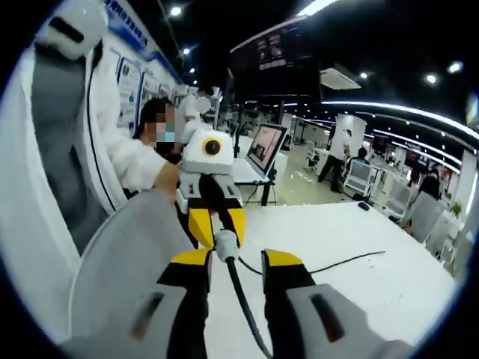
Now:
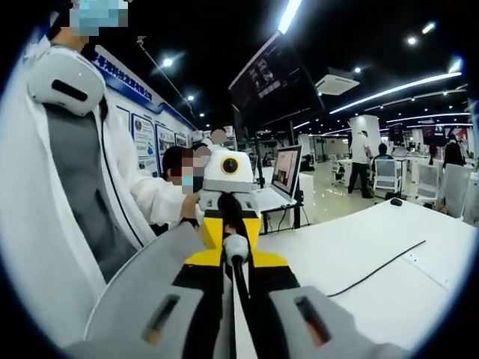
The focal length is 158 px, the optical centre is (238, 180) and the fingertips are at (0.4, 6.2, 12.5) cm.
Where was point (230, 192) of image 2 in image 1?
[209, 174]
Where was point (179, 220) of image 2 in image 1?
[151, 187]
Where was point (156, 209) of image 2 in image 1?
[129, 175]
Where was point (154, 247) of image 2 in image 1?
[128, 214]
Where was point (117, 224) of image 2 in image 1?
[91, 186]
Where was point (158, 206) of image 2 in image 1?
[132, 172]
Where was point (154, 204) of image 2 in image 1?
[129, 169]
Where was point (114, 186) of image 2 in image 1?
[93, 145]
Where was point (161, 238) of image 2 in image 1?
[133, 204]
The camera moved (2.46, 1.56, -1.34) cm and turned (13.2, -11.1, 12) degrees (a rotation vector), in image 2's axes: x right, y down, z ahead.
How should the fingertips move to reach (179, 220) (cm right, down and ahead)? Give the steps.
In image 1: (151, 187)
Lens distortion: too large to triangulate
Depth ≈ 32.5 cm
Right of the camera ≈ -13.0 cm
Down from the camera ≈ 8.9 cm
Offset = (right, down, depth) - fingertips = (-13.0, 8.9, 32.5) - (0.4, 6.2, 12.5) = (-13.4, 2.7, 20.0) cm
Between the fingers? no
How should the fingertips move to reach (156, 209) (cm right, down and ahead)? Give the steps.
In image 1: (129, 175)
Lens distortion: too large to triangulate
Depth ≈ 31.2 cm
Right of the camera ≈ -18.3 cm
Down from the camera ≈ 6.6 cm
Offset = (right, down, depth) - fingertips = (-18.3, 6.6, 31.2) - (0.4, 6.2, 12.5) = (-18.7, 0.4, 18.7) cm
Between the fingers? no
